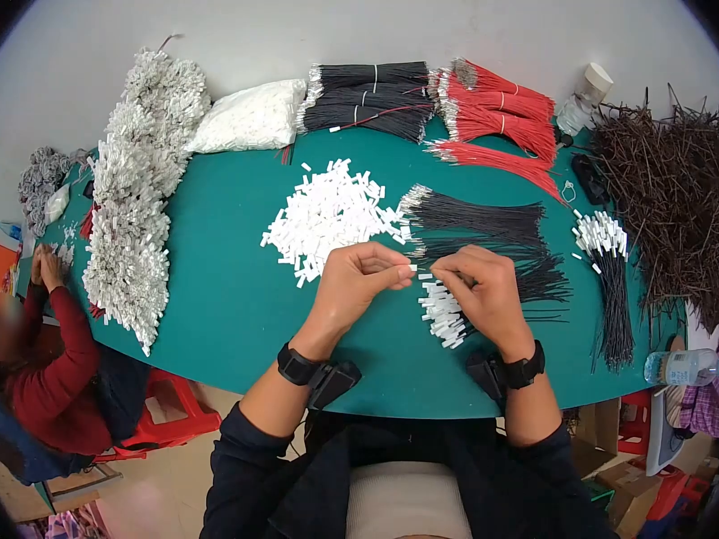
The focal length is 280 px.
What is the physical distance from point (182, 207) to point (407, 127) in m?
0.43

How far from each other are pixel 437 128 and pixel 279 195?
294 mm

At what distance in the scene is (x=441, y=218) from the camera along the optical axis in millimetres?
384

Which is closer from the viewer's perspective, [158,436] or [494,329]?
[494,329]

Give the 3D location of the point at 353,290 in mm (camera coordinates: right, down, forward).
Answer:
(-7, 21, 287)

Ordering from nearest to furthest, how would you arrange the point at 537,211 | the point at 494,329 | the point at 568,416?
the point at 494,329, the point at 537,211, the point at 568,416

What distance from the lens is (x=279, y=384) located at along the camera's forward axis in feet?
0.95

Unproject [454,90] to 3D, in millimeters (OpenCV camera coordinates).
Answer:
(169, -320, 397)

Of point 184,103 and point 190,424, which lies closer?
point 184,103

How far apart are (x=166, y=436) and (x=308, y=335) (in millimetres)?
988

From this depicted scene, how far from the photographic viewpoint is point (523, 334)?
257 mm

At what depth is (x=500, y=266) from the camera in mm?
246

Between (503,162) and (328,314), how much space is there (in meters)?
0.38

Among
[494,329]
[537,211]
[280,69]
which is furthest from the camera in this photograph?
[280,69]

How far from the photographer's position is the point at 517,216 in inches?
14.99

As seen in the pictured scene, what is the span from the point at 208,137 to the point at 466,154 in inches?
18.56

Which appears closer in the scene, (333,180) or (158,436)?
(333,180)

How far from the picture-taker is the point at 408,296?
368mm

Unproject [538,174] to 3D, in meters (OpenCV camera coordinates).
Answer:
(0.315, -0.169, 0.394)

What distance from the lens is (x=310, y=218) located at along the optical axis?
40.0 centimetres

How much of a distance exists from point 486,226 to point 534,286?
11.9 centimetres

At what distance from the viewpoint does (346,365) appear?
0.30 meters

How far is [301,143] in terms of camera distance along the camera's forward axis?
448mm
